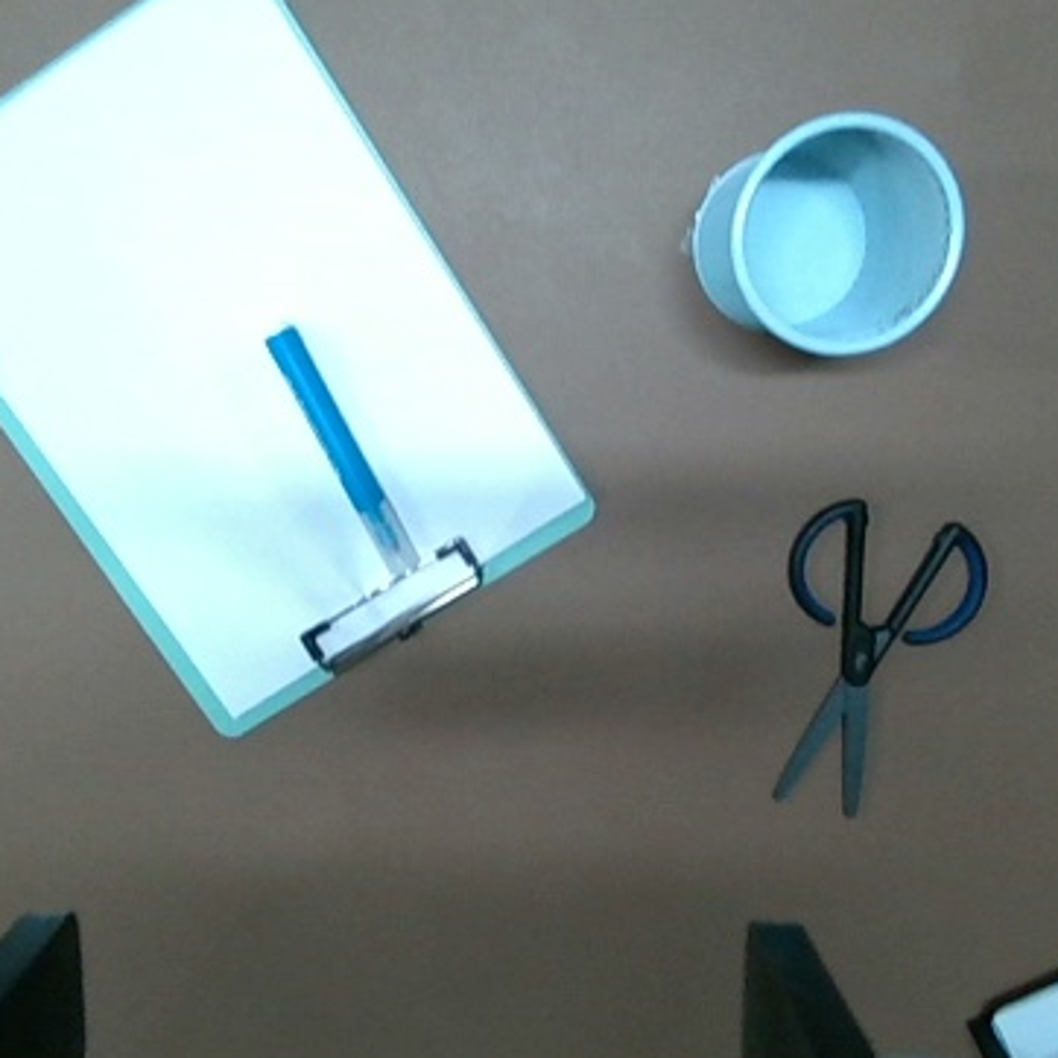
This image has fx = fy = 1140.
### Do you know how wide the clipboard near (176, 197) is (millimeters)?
220 mm

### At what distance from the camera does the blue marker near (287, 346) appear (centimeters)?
52.1 cm from the camera.

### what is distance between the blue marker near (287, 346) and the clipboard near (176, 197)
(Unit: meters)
The distance is about 0.087 m.

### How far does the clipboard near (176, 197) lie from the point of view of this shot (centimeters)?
I'd say 52.2 cm.

